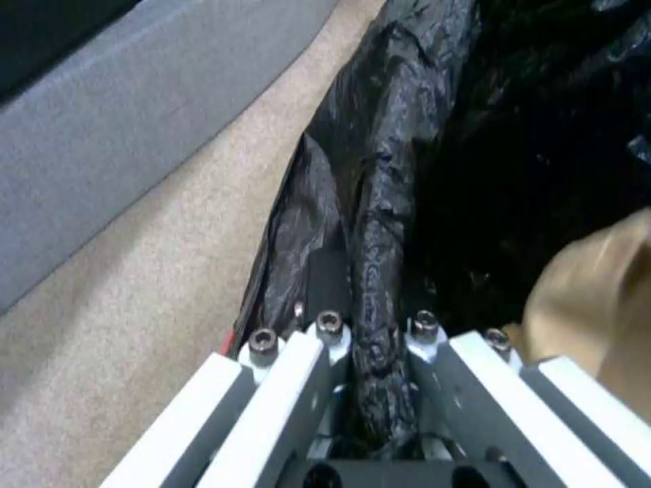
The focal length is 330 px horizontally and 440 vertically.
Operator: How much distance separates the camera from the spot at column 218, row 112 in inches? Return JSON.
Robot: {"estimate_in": 22.3}
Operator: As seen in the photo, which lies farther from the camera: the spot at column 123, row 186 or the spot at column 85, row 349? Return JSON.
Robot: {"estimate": "spot at column 123, row 186"}
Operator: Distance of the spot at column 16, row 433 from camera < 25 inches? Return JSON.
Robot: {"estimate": true}
